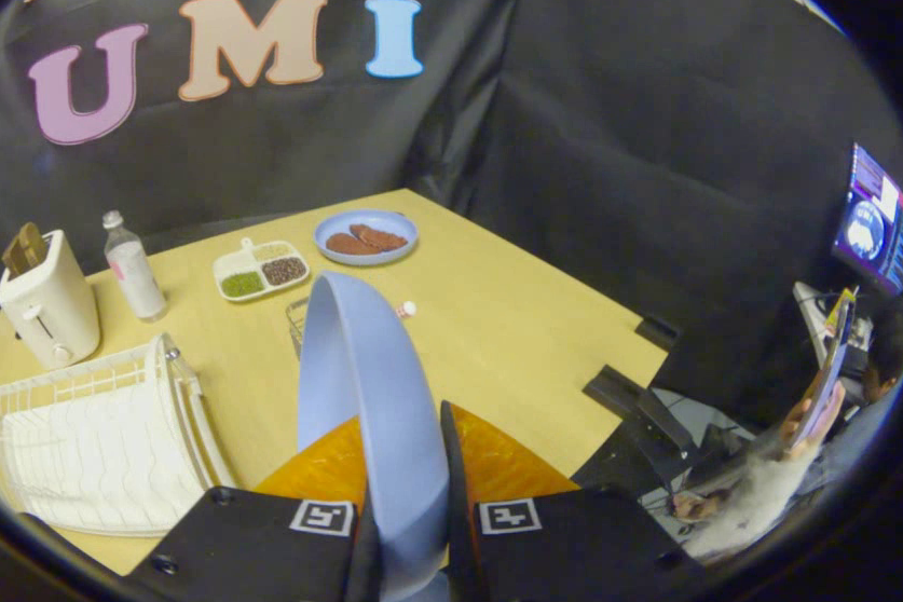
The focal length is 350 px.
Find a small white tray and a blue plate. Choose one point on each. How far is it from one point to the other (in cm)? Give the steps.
Small white tray: pixel (242, 261), depth ≈ 62.1 cm
Blue plate: pixel (385, 221), depth ≈ 77.7 cm
Difference across the image ≈ 28.6 cm
Depth difference = 77.7 - 62.1 = 15.6 cm
Straight-line distance = √(difference across the image² + depth difference²) = √(28.6² + 15.6²) = 32.6 cm
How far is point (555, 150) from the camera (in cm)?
94.7
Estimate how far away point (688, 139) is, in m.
0.65
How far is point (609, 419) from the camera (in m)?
0.37
